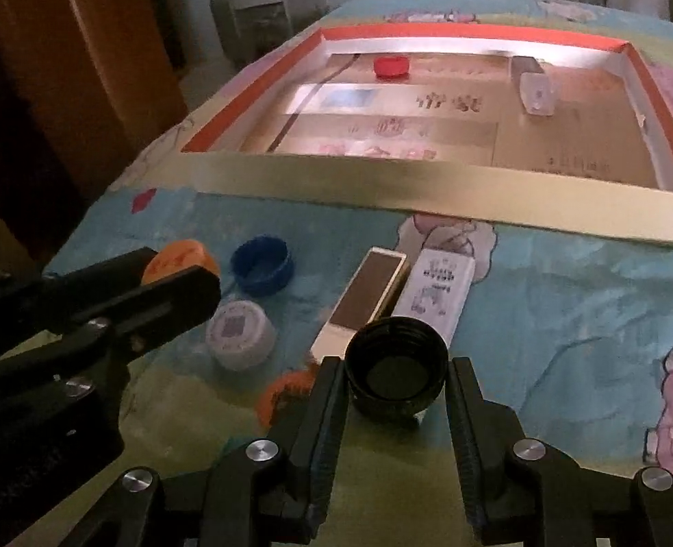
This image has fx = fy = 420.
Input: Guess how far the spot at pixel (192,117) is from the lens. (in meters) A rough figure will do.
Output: 0.35 m
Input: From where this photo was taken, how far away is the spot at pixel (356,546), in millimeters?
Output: 118 mm
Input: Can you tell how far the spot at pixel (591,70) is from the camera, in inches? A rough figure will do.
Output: 11 in
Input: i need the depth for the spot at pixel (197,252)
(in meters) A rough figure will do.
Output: 0.14 m
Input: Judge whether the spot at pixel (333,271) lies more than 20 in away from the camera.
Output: no
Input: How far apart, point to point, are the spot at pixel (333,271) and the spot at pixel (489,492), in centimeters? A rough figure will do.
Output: 14 cm
